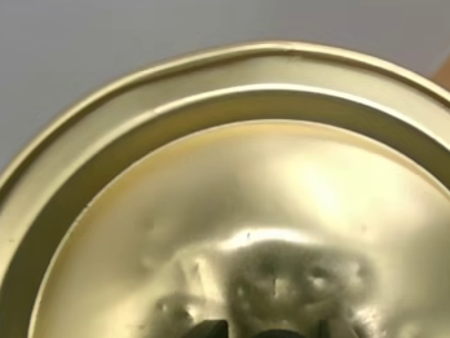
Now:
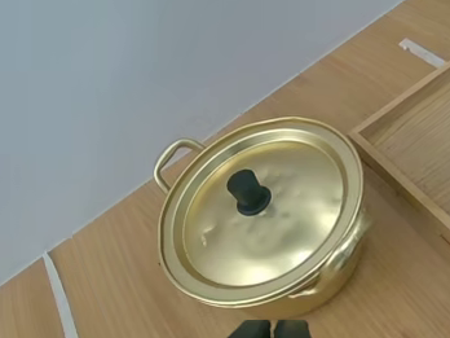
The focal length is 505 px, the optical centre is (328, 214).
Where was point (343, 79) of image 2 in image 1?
hidden
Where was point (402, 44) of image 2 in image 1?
out of view
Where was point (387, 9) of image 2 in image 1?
out of view
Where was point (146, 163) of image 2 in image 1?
hidden
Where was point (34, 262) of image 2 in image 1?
out of view
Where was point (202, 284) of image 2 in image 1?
out of view
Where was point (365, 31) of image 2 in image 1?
out of view
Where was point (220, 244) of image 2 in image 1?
out of view
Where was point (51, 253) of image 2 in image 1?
out of view
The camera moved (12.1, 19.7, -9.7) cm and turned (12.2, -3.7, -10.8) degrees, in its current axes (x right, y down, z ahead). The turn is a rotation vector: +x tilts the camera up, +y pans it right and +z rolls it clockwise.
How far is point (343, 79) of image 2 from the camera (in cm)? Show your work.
Same point in image 1: hidden, so can't triangulate
Estimated depth ≈ 54.7 cm
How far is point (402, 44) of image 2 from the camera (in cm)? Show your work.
Same point in image 1: out of view, so can't triangulate
Estimated depth ≈ 54.7 cm
